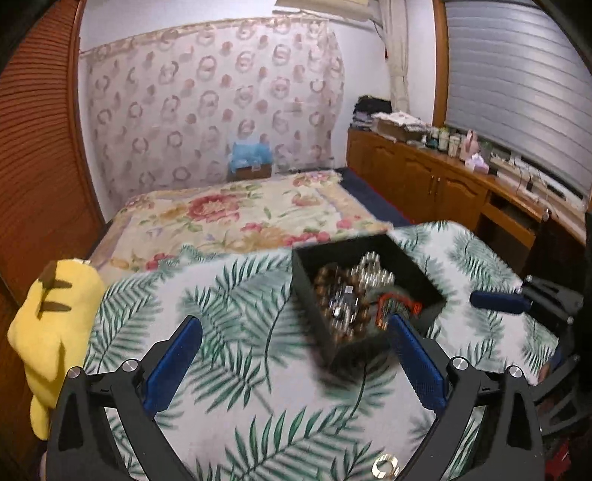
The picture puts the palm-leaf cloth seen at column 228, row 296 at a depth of eleven inches.
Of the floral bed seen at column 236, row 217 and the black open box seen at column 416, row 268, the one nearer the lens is the black open box.
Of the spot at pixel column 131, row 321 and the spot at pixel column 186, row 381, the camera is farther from the spot at pixel column 131, row 321.
